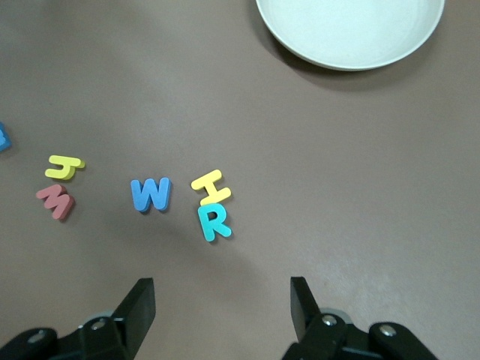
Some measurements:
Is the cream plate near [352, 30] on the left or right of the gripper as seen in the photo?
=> right
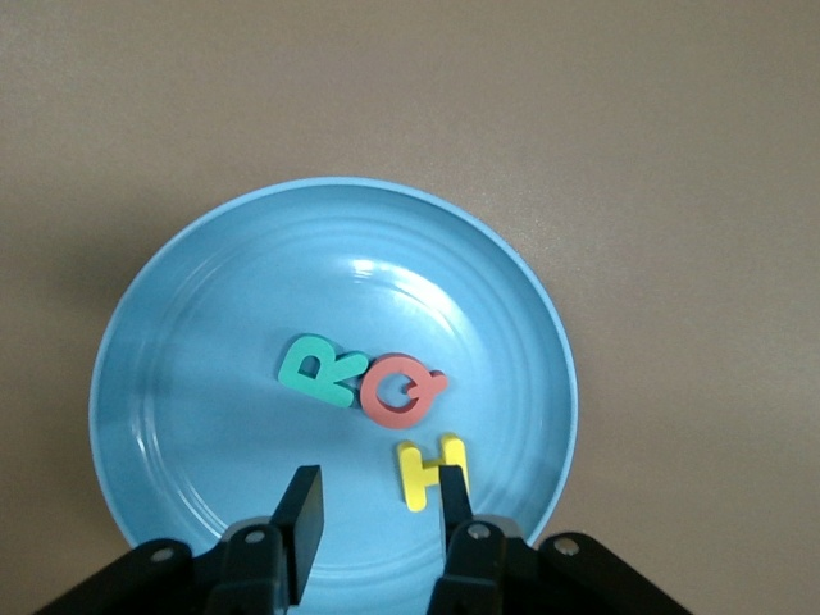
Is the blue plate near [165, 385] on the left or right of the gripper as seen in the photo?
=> left
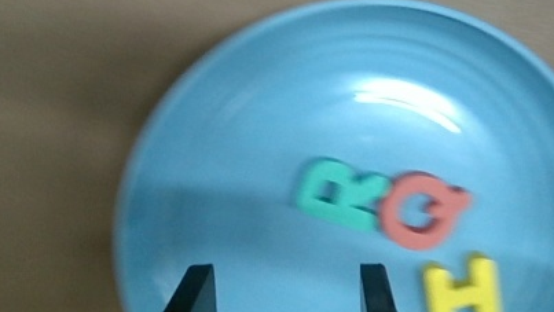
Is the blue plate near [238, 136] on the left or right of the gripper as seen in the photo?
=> left
